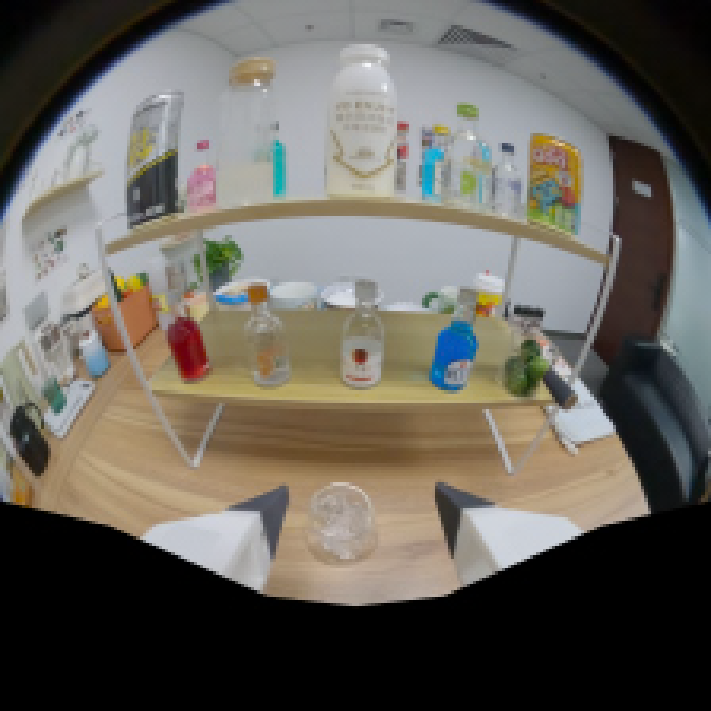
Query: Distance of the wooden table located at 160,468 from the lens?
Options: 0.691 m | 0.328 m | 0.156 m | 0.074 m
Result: 0.328 m
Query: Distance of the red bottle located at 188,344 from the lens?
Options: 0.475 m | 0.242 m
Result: 0.242 m
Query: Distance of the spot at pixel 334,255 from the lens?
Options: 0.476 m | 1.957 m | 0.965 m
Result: 1.957 m
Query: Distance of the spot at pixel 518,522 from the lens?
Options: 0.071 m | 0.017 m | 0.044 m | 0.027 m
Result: 0.071 m
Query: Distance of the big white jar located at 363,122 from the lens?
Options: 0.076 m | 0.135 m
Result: 0.135 m
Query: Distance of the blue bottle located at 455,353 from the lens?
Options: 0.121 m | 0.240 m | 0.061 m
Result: 0.240 m
